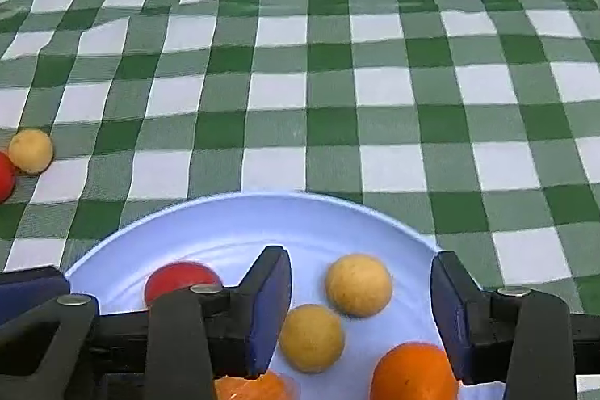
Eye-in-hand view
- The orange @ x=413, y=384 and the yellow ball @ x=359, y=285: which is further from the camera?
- The yellow ball
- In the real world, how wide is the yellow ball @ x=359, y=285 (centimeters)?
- 2.7 centimeters
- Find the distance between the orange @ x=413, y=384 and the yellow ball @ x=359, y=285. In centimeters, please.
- 5.3 centimeters
